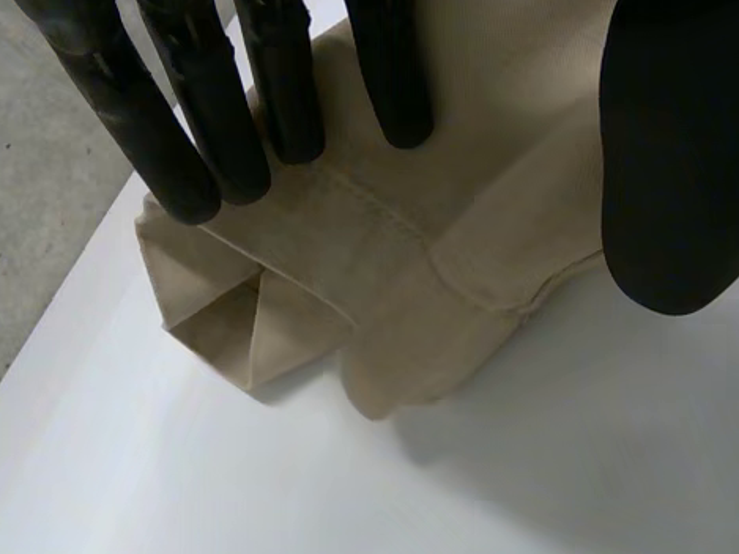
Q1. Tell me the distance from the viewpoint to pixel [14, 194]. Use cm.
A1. 49.0 cm

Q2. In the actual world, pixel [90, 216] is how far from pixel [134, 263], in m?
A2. 0.153 m

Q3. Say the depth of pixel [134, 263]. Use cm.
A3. 41.2 cm

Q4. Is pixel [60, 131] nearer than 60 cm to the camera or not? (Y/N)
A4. Y

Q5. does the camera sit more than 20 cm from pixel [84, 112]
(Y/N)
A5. Y

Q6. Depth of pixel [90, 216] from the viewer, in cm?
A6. 53.2 cm

